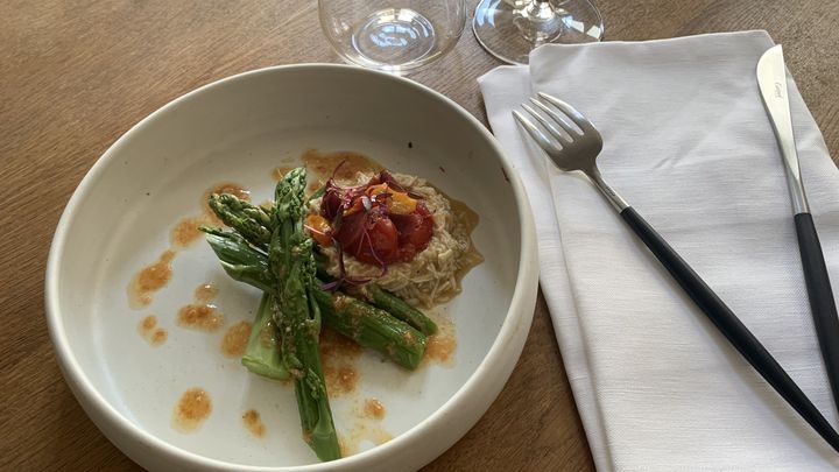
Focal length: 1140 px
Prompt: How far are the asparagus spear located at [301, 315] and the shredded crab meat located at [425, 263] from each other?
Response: ~64 millimetres.

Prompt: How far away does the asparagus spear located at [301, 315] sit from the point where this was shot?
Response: ~522 millimetres.

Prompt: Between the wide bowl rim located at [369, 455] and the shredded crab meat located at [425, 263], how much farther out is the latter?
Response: ~86 millimetres.

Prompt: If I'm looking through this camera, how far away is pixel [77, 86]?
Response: ~642 millimetres.

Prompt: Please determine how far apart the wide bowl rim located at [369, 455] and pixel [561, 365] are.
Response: ~110 millimetres.

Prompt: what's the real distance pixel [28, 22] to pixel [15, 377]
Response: ~249 millimetres.

